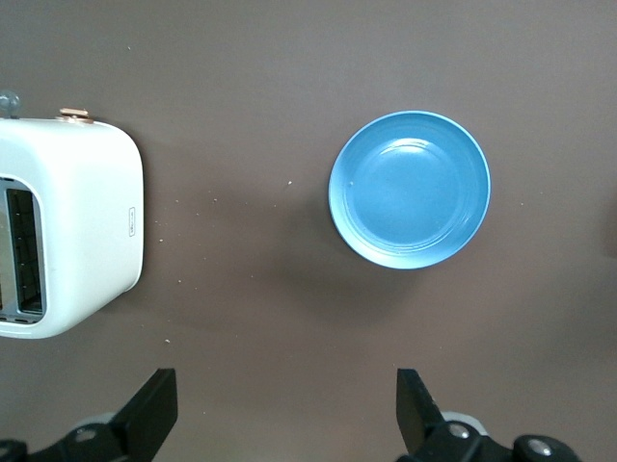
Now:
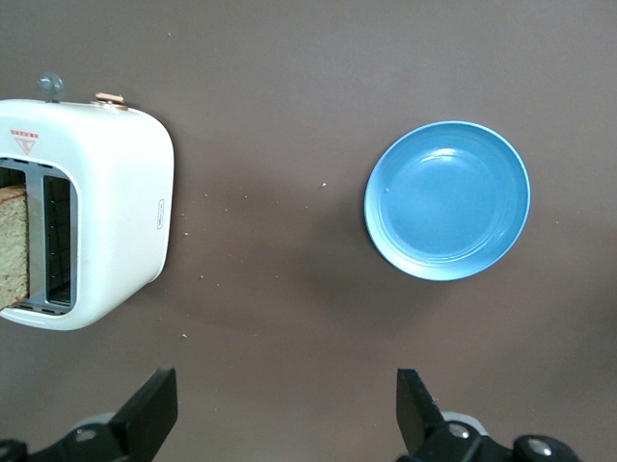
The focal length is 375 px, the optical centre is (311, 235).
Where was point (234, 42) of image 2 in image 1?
[192, 51]
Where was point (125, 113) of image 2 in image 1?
[90, 126]
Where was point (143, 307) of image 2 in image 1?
[125, 315]
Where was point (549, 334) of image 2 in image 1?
[525, 316]
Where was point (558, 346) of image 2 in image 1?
[536, 328]
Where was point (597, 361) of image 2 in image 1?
[575, 340]
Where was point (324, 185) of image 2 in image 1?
[290, 183]
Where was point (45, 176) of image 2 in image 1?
[8, 189]
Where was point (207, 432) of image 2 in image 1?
[198, 436]
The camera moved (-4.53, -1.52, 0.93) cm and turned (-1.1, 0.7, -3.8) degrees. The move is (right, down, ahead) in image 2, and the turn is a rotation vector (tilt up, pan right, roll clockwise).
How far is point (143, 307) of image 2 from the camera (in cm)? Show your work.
Match in image 1: (125, 315)
Lens distortion: small
With the camera's turn undone = (125, 315) rotated by (1.1, -0.7, 3.8) degrees = (115, 295)
Parallax in x = 115 - 143 = -28 px
Pixels from centre = 115 - 311 = -196 px
Depth = (focal length × move right - pixels from centre × move ahead) / parallax = (375 × (-4.53) - (-196) × 0.93) / (-28) = (-1698.75 - (-182.28)) / (-28) = -1516.47 / (-28) = 54.2 cm
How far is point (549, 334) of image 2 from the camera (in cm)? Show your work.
Match in image 1: (525, 316)
Lens distortion: small
With the camera's turn undone = (525, 316) rotated by (1.1, -0.7, 3.8) degrees = (513, 322)
Parallax in x = 513 - 549 = -36 px
Pixels from centre = 513 - 311 = 202 px
Depth = (focal length × move right - pixels from centre × move ahead) / parallax = (375 × (-4.53) - 202 × 0.93) / (-36) = (-1698.75 - 187.86) / (-36) = -1886.61 / (-36) = 52.4 cm
